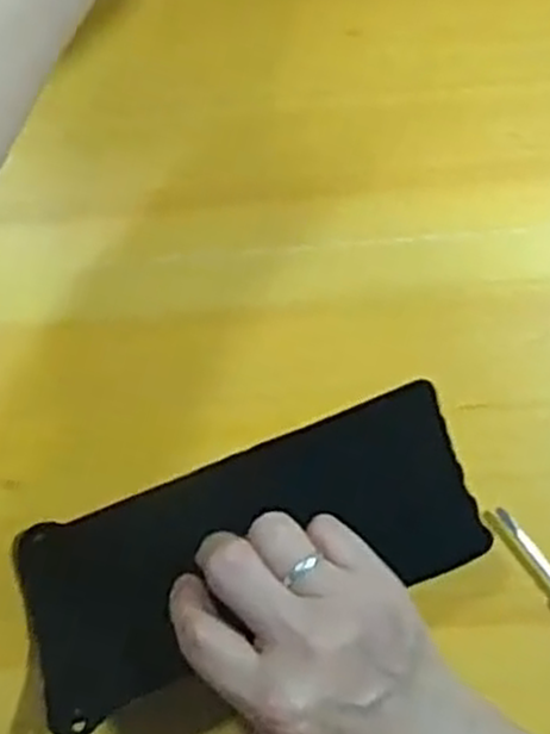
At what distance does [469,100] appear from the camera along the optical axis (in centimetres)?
46.2

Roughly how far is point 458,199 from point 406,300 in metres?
0.059

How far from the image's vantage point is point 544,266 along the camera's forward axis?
43.9 cm

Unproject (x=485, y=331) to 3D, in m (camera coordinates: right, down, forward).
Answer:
(0.098, -0.017, 0.432)

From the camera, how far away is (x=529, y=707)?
0.401 metres

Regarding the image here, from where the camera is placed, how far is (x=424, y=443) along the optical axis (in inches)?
16.20

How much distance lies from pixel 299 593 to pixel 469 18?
30.5cm

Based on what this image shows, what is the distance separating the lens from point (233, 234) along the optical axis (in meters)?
0.435

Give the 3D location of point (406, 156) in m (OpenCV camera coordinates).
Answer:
(0.065, -0.104, 0.453)

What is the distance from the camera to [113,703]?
14.30 inches

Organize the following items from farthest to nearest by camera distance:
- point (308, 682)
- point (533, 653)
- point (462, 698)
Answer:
point (533, 653), point (462, 698), point (308, 682)

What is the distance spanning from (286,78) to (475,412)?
0.626 feet

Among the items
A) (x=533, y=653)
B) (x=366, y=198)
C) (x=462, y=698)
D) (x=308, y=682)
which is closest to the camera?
(x=308, y=682)

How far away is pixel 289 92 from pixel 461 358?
0.157 metres

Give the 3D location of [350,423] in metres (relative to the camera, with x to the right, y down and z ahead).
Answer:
(0.033, 0.025, 0.409)

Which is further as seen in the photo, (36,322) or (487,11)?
(487,11)

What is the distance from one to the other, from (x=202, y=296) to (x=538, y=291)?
0.520 feet

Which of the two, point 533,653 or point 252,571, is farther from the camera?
point 533,653

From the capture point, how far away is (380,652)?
0.342 meters

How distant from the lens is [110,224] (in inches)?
16.70

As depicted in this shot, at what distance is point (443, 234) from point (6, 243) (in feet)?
0.681

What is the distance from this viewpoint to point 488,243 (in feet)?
1.451

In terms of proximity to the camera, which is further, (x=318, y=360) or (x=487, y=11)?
(x=487, y=11)
